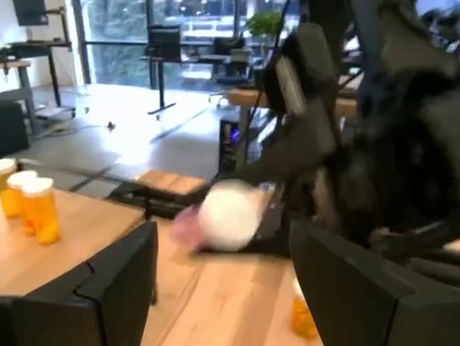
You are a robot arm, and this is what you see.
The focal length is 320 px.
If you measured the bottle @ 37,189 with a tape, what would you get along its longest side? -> 6.4 cm
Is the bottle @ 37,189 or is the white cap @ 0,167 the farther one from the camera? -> The white cap
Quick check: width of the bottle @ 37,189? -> 2.6 cm
